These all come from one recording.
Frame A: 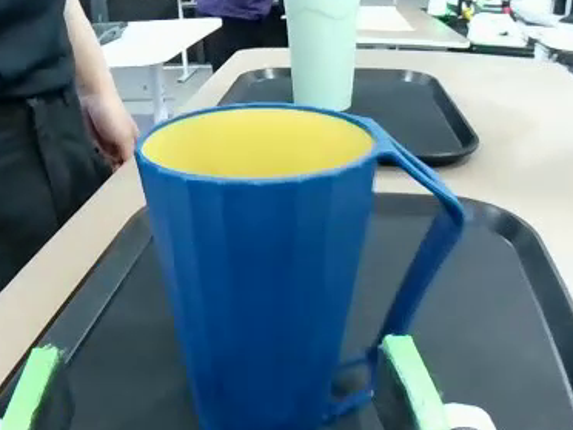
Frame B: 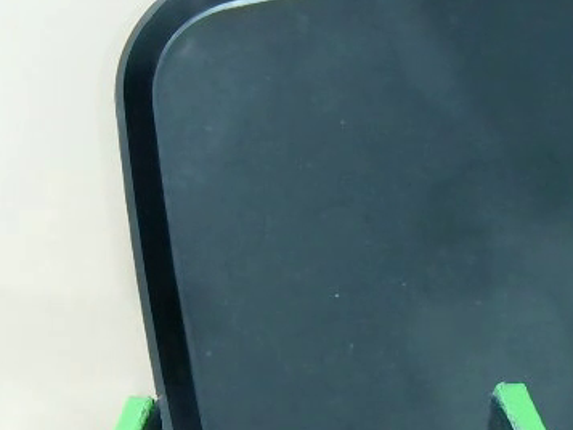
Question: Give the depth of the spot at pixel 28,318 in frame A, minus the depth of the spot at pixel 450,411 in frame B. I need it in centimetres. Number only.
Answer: 4.8

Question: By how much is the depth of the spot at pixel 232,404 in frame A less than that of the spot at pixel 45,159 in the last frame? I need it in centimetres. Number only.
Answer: 8.3

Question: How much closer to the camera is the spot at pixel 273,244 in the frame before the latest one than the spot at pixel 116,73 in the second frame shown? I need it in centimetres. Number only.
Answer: 10.3

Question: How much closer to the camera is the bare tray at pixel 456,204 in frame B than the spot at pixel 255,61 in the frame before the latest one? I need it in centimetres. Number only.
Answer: 62.4

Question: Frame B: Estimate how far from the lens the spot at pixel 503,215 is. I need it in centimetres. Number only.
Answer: 24.5

